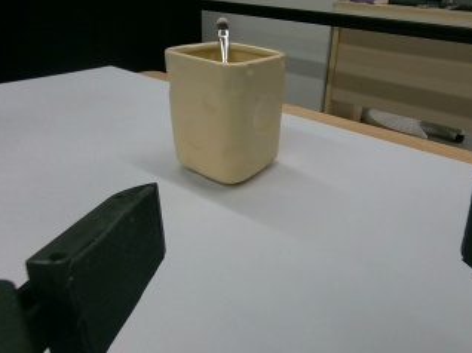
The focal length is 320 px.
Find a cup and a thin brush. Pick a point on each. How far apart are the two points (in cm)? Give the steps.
Cup: at (224, 95), depth ≈ 24.2 cm
Thin brush: at (223, 22), depth ≈ 30.5 cm
Difference across the image ≈ 8.6 cm
Depth difference = 30.5 − 24.2 = 6.3 cm
Straight-line distance = √(difference across the image² + depth difference²) = √(8.6² + 6.3²) = 10.7 cm
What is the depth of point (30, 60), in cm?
112.2
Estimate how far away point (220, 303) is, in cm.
18.3
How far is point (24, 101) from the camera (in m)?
0.446
